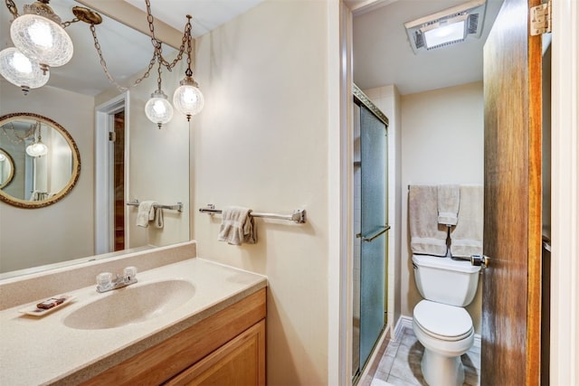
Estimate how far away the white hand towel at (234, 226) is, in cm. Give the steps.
Edge pixels: (237, 206), (237, 245)
Actual size ≈ 20.4 cm
Size in the image = 245 − 206 = 39 px
Focal length ≈ 240 px
Distance from the camera = focal length × actual size / size in the image = 240 × 20.4 / 39 = 125.5 cm
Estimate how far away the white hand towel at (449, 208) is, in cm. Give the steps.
Edge pixels: (448, 185), (448, 226)
Actual size ≈ 35.9 cm
Size in the image = 226 − 185 = 41 px
Distance from the camera = focal length × actual size / size in the image = 240 × 35.9 / 41 = 210.1 cm
